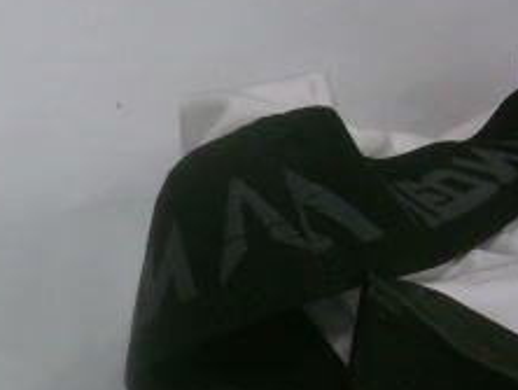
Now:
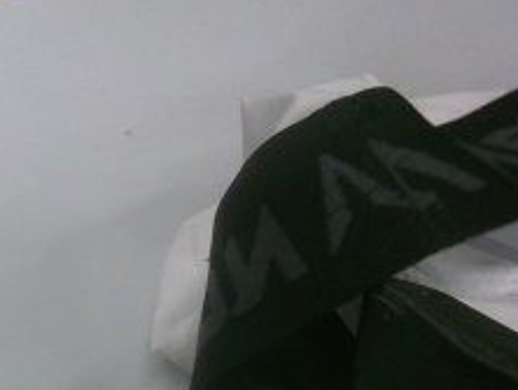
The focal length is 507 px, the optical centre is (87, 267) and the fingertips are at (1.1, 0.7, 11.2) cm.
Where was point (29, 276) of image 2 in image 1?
[14, 265]
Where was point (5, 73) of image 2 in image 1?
out of view
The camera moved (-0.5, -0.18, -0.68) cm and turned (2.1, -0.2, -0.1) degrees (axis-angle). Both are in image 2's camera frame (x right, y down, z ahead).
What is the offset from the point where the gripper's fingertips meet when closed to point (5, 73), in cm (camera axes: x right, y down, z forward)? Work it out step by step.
In image 1: out of view, so can't triangulate
Estimated depth: about 24.5 cm
Right of the camera = (x - centre x) * depth / focal length = (5 - 87) * 24.5 / 507 = -4.0 cm
Down from the camera = (y - centre y) * depth / focal length = (73 - 267) * 24.5 / 507 = -9.4 cm
From the fingertips = (right, down, depth) - fingertips = (-4.0, -9.4, 24.5) - (1.1, 0.7, 11.2) = (-5.1, -10.1, 13.3) cm
Is that point where the fingertips would close? no
